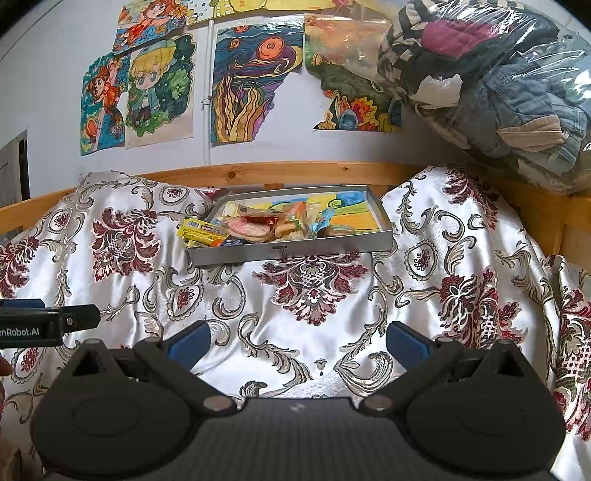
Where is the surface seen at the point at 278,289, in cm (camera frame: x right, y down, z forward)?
(-2.8, 4.6, 38.7)

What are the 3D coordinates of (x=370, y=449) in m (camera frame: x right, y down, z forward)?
(0.013, 0.036, 0.040)

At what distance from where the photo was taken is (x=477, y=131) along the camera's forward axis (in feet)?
1.20

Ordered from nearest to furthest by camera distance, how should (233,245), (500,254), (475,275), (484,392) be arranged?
(484,392) < (475,275) < (500,254) < (233,245)

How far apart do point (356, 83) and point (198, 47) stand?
475mm

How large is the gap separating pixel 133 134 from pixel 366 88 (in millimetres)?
708

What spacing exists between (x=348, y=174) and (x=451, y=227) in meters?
0.32

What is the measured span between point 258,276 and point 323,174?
1.142ft

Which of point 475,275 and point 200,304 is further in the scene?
point 200,304

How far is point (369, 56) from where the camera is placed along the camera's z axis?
0.43m

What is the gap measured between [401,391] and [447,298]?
28.6cm

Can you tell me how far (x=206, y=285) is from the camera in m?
0.39

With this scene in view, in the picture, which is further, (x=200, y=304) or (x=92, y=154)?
(x=92, y=154)

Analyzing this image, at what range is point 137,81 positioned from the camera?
628 mm

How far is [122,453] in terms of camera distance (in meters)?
0.03

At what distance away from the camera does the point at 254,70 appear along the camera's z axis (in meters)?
0.61

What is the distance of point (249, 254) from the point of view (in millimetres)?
440

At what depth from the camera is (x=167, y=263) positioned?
42.6cm

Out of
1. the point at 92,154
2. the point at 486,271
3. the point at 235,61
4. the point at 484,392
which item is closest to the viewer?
the point at 484,392

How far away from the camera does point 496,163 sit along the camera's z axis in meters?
0.40

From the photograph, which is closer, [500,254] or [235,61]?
[500,254]

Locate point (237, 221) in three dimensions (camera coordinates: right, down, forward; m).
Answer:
(-0.101, -0.059, 0.445)

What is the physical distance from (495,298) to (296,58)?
28.24 inches
